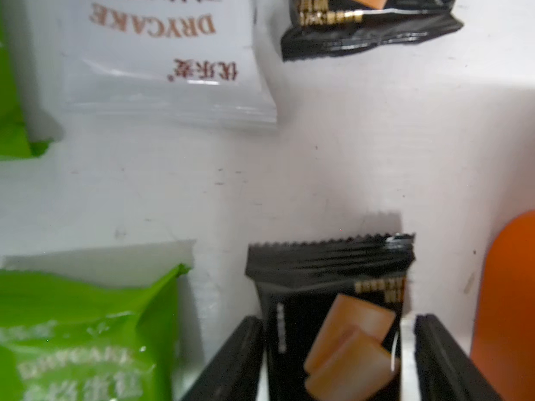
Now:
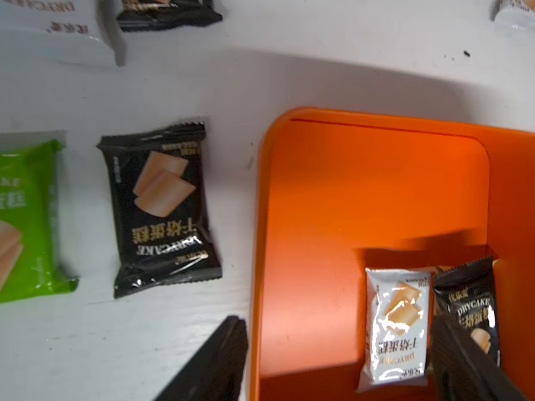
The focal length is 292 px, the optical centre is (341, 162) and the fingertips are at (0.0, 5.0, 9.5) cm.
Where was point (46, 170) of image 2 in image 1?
[169, 324]
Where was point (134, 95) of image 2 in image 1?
[297, 178]
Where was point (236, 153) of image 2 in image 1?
[448, 268]
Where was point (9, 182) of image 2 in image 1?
[115, 355]
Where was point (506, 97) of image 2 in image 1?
out of view
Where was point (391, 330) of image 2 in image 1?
out of view
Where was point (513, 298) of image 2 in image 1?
out of view
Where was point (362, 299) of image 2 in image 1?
out of view
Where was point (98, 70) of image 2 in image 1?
[243, 136]
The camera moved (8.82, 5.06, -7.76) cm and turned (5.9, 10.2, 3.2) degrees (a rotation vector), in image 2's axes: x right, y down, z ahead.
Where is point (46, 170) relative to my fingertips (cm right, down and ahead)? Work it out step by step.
Match in image 1: (169, 324)
Lens distortion: small
Without the rotation = (169, 324) rotated by (-5.9, -10.2, -3.2) degrees = (85, 406)
Parallax in y = 406 - 170 = 236 px
Pixels from centre = 406 - 162 = 244 px
Depth = (focal length * move down - pixels from centre * move ahead) / parallax = (292 * 5.06 - 244 * (-7.76)) / 236 = (1477.52 - (-1893.44)) / 236 = 3370.96 / 236 = 14.3 cm
Right of the camera = (x - centre x) * depth / focal length = (46 - 341) * 14.3 / 292 = -14.4 cm
Down from the camera = (y - centre y) * depth / focal length = (170 - 162) * 14.3 / 292 = 0.4 cm
Offset = (right, down, depth) - fingertips = (-14.4, 0.4, 14.3) - (0.0, 5.0, 9.5) = (-14.4, -4.6, 4.8) cm
Between the fingers? no
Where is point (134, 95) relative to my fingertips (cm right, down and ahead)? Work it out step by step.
Match in image 1: (297, 178)
Lens distortion: small
Without the rotation = (297, 178) rotated by (-5.9, -10.2, -3.2) degrees = (243, 214)
Parallax in y = 214 - 95 = 119 px
Pixels from centre = 214 - 162 = 52 px
Depth = (focal length * move down - pixels from centre * move ahead) / parallax = (292 * 5.06 - 52 * (-7.76)) / 119 = (1477.52 - (-403.52)) / 119 = 1881.04 / 119 = 15.8 cm
Right of the camera ≈ -11.2 cm
Down from the camera ≈ -3.4 cm
Offset = (right, down, depth) - fingertips = (-11.2, -3.4, 15.8) - (0.0, 5.0, 9.5) = (-11.2, -8.4, 6.3) cm
Between the fingers? no
